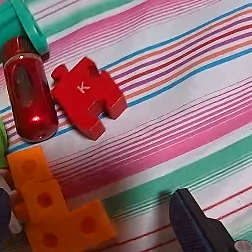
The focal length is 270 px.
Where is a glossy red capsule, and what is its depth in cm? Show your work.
Location: (30, 97)
Endpoints: (8, 94), (48, 84)
Size in pixels = √((48 - 8)² + (94 - 84)²) = 41 px
True size ≈ 2.5 cm
Depth = focal length × true size / size in pixels = 270 × 2.5 / 41 = 16.5 cm
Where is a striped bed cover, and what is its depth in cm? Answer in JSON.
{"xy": [227, 74], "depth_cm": 14.3}
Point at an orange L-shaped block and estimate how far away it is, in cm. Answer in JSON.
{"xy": [60, 215], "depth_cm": 12.0}
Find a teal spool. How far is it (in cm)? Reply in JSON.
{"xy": [3, 30], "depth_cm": 17.1}
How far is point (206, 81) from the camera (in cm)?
14.6
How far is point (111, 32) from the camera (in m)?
0.178
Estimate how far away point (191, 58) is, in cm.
15.4
